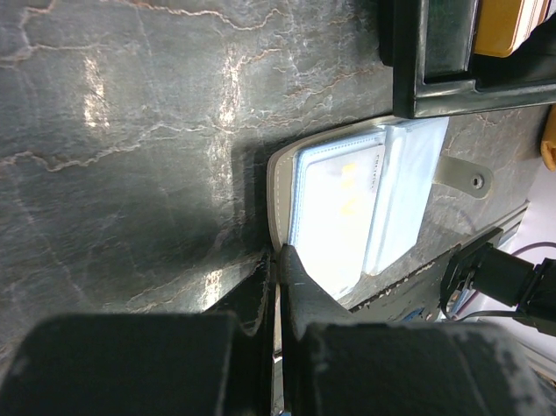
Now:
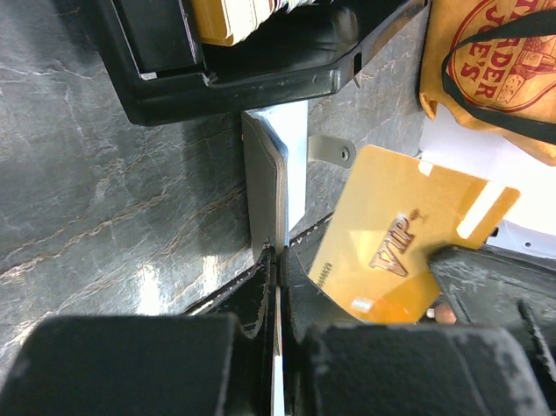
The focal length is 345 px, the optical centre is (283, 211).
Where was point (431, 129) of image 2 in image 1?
[544, 179]
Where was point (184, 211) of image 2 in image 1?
hidden
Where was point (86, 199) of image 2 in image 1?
[206, 247]
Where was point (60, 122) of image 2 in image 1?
[201, 174]
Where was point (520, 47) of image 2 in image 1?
out of view
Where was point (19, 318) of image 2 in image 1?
hidden
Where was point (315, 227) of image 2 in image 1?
[406, 279]
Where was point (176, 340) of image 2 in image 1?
on the gripper
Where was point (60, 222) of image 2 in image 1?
[180, 269]
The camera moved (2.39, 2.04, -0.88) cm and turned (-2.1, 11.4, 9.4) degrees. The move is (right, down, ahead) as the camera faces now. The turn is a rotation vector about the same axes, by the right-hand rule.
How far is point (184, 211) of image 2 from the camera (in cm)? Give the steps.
Same point in image 1: hidden, so can't triangulate
Estimated depth ≈ 17.8 cm
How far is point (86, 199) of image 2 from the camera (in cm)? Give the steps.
Same point in image 1: (206, 247)
Lens distortion: small
Corrected for the turn = (206, 247) rotated by (2.1, -11.4, -9.4) degrees = (137, 255)
Disparity in y = 255 - 199 = 56 px
Pixels from centre = 255 - 211 = 44 px
Depth = (focal length * move down - pixels from centre * move ahead) / disparity = (345 * 2.04 - 44 * (-0.88)) / 56 = (703.8 - (-38.72)) / 56 = 742.52 / 56 = 13.3 cm
